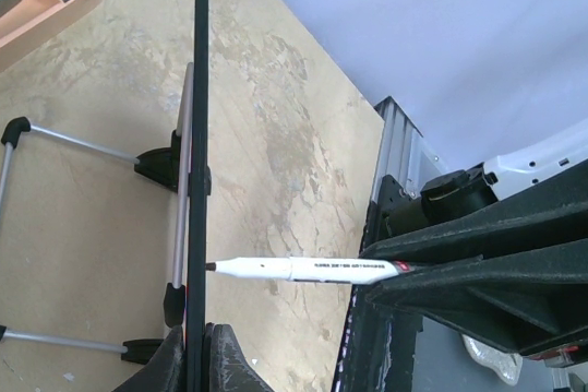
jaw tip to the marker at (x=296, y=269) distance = 0.050m.
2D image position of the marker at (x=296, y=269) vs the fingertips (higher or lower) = Higher.
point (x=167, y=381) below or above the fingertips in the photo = Below.
